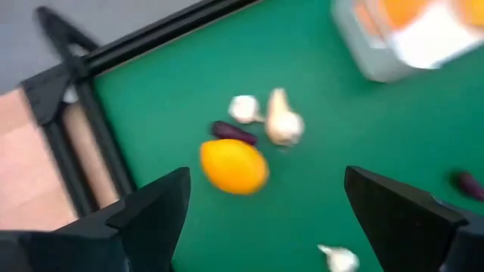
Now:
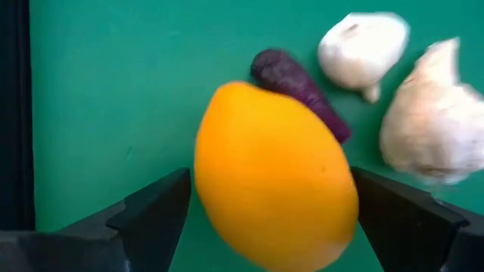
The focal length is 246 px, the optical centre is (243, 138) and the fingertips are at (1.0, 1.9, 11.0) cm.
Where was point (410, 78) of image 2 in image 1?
[268, 109]
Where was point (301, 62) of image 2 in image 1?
[227, 122]
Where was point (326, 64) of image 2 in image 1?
[236, 118]
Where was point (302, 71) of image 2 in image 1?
[229, 125]
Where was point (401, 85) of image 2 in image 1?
[267, 112]
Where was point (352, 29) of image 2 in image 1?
[238, 103]
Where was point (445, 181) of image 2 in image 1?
[292, 143]
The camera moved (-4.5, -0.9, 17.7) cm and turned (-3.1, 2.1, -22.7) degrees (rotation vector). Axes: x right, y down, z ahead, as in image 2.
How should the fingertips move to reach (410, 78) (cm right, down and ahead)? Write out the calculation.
Same point in image 1: (268, 109)
Lens distortion: small
With the camera's turn undone = (268, 109) rotated by (3.1, -2.1, 22.7) degrees = (271, 106)
Disparity in x = 271 − 410 = -139 px
Pixels from centre = 271 − 243 = 28 px
Depth = (focal length × move right − pixels from centre × move ahead) ÷ disparity = (246 × (-4.5) − 28 × 17.7) ÷ (-139) = (-1107 − 495.6) ÷ (-139) = -1602.6 ÷ (-139) = 11.5 cm
Right of the camera = (x − centre x) × depth ÷ focal length = (410 − 243) × 11.5 ÷ 246 = 7.8 cm
Down from the camera = (y − centre y) × depth ÷ focal length = (78 − 138) × 11.5 ÷ 246 = -2.8 cm
Offset = (right, down, depth) − fingertips = (7.8, -2.8, 11.5) − (1.0, 1.9, 11.0) = (6.8, -4.7, 0.5) cm
Between the fingers? no
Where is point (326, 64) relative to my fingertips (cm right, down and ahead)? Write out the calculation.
Same point in image 1: (236, 118)
Lens distortion: small
With the camera's turn undone = (236, 118) rotated by (3.1, -2.1, 22.7) degrees = (238, 102)
Disparity in x = 238 − 326 = -88 px
Pixels from centre = 238 − 243 = -5 px
Depth = (focal length × move right − pixels from centre × move ahead) ÷ disparity = (246 × (-4.5) − (-5) × 17.7) ÷ (-88) = (-1107 − (-88.5)) ÷ (-88) = -1018.5 ÷ (-88) = 11.6 cm
Right of the camera = (x − centre x) × depth ÷ focal length = (326 − 243) × 11.6 ÷ 246 = 3.9 cm
Down from the camera = (y − centre y) × depth ÷ focal length = (64 − 138) × 11.6 ÷ 246 = -3.5 cm
Offset = (right, down, depth) − fingertips = (3.9, -3.5, 11.6) − (1.0, 1.9, 11.0) = (2.9, -5.4, 0.6) cm
Between the fingers? no
